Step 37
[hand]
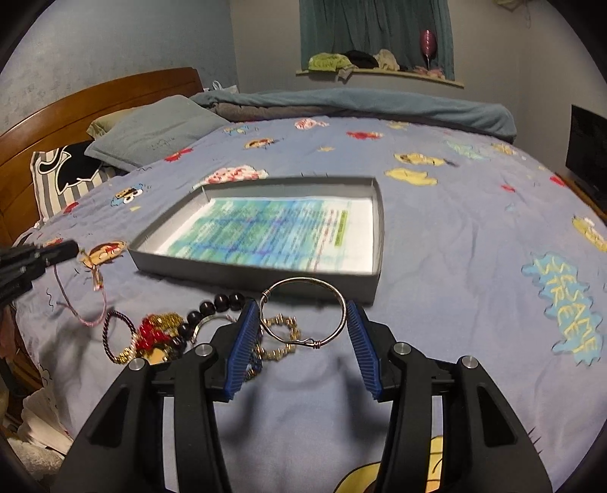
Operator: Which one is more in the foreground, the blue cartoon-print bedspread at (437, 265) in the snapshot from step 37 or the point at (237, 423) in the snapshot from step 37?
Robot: The point at (237, 423) in the snapshot from step 37.
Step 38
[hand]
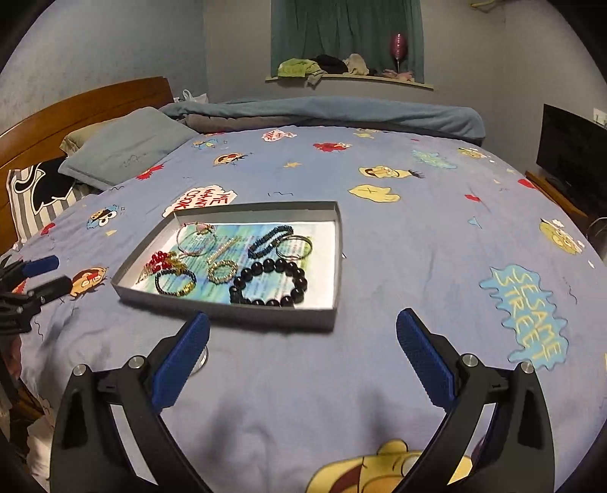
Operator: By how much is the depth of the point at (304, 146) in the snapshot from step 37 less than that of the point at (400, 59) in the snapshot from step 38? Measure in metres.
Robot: 1.174 meters.
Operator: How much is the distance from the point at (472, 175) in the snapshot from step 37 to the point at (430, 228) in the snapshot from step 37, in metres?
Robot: Roughly 0.278 meters.
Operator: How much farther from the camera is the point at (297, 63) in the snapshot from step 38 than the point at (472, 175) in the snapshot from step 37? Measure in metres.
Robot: 1.318 meters.
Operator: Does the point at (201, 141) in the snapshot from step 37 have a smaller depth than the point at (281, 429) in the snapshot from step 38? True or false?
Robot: False.
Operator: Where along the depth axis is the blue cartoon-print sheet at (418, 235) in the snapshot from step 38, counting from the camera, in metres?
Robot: Roughly 0.310 meters.
